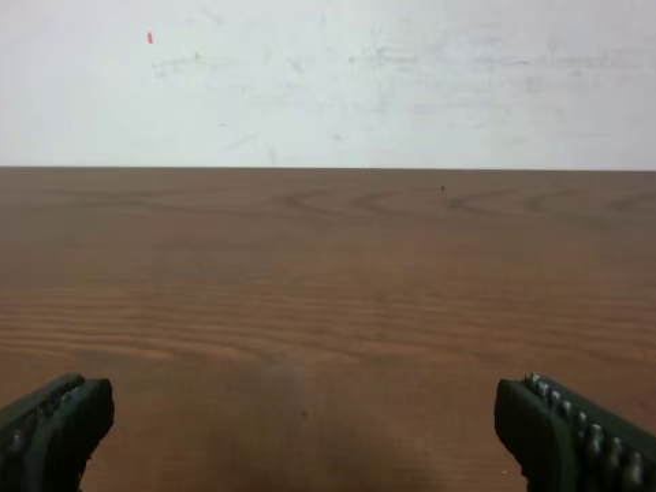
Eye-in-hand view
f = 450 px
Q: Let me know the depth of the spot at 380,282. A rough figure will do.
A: The spot at 380,282 lies at roughly 40cm from the camera.
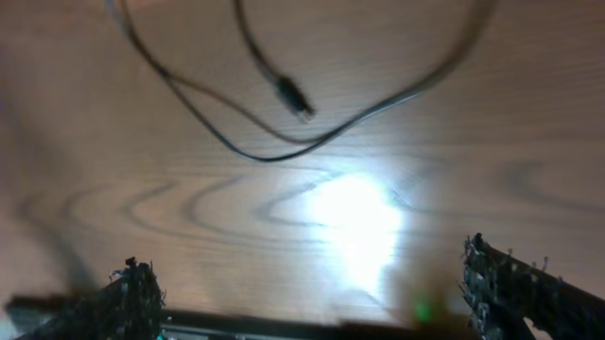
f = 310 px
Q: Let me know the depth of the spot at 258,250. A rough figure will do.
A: The spot at 258,250 lies at roughly 36cm from the camera.
